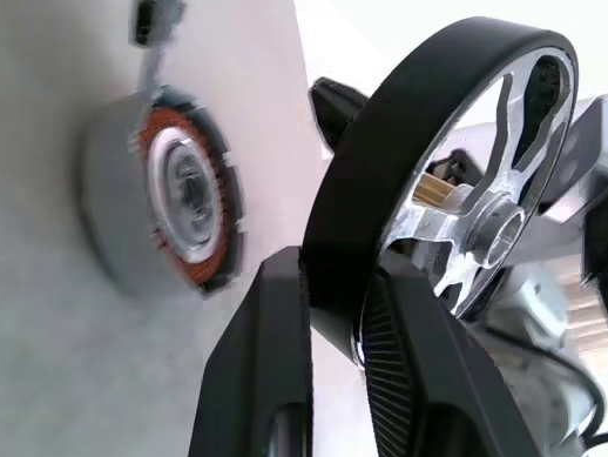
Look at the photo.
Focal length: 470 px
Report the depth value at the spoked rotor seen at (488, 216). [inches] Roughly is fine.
About 5 in
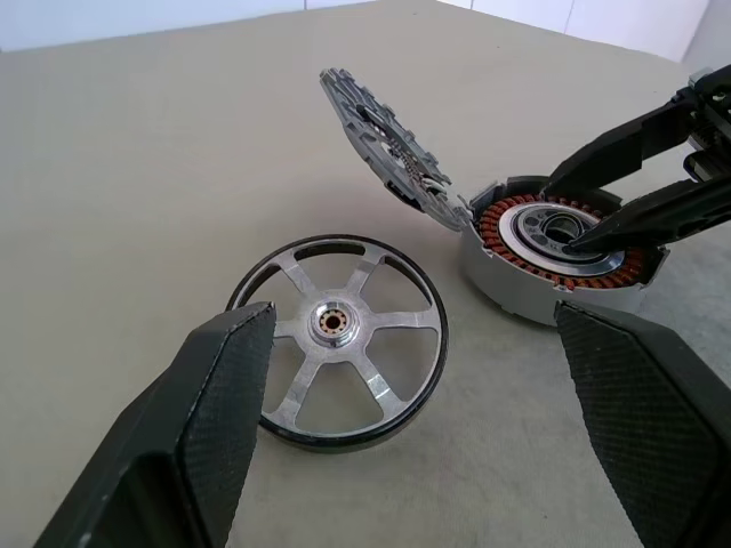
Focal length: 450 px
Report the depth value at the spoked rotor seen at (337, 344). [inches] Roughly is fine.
About 6 in
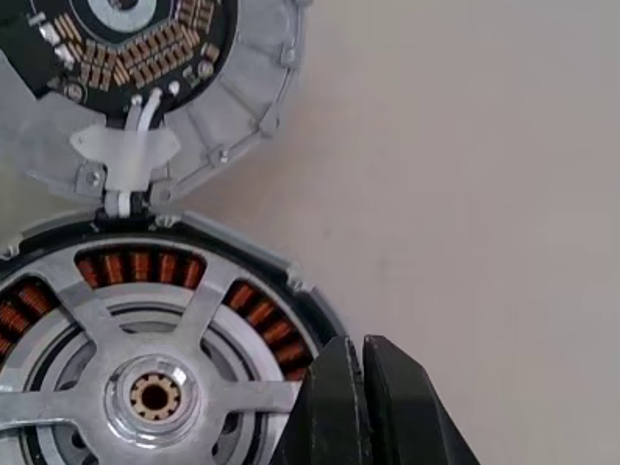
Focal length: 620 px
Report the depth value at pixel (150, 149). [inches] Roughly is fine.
About 5 in
